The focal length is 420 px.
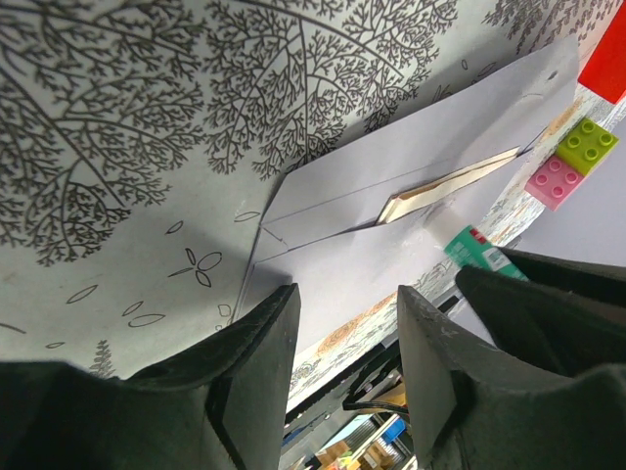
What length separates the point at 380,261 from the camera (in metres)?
0.203

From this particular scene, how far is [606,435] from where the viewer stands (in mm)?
30

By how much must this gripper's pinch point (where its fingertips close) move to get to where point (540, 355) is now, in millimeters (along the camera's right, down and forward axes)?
(87, 32, 24)

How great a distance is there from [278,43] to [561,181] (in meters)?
0.333

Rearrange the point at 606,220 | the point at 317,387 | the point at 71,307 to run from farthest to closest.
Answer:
1. the point at 606,220
2. the point at 317,387
3. the point at 71,307

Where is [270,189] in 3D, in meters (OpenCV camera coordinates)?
(-0.010, -0.011, 0.102)

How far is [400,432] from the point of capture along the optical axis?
4194 millimetres

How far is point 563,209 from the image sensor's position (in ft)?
2.036

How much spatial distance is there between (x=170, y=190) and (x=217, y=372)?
34 mm

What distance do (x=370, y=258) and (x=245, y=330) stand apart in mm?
99

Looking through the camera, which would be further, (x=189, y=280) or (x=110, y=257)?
(x=189, y=280)

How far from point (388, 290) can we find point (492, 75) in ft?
0.506

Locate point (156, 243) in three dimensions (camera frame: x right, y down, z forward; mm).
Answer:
(-32, 2, 89)

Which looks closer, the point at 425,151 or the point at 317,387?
the point at 425,151

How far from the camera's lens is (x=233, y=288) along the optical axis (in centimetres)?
12.4

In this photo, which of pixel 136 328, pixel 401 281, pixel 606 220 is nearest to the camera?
pixel 136 328

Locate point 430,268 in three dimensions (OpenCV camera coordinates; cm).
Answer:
(9.0, 2.6, 31.2)

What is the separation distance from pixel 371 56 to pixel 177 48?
4.5cm

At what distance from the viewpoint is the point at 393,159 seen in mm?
133

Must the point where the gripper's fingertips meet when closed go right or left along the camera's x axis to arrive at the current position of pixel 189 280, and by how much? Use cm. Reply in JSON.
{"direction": "left", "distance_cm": 4.1}

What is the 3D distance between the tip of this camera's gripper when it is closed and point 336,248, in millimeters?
16

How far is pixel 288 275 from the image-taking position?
14.5 cm

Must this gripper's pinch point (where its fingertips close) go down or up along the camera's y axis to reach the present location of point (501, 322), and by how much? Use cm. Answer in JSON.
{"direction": "down", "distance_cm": 2.0}

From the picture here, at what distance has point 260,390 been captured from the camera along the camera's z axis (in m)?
0.087

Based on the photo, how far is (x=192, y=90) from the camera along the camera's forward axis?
0.069 metres

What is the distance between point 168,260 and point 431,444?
0.218 ft

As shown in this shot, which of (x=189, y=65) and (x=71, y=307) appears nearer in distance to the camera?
(x=189, y=65)
